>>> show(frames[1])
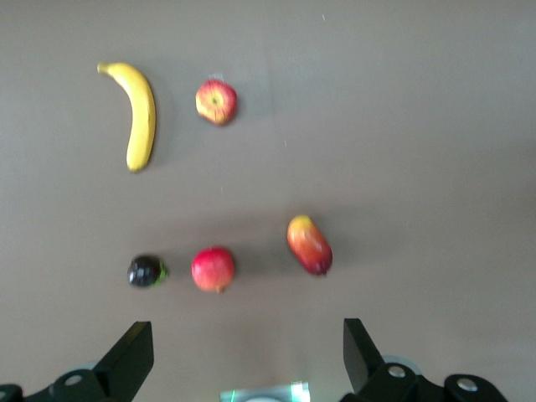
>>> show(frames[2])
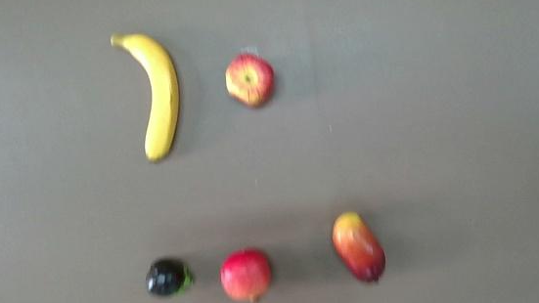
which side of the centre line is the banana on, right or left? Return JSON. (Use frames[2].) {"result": "left"}
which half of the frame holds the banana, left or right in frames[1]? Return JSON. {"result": "left"}
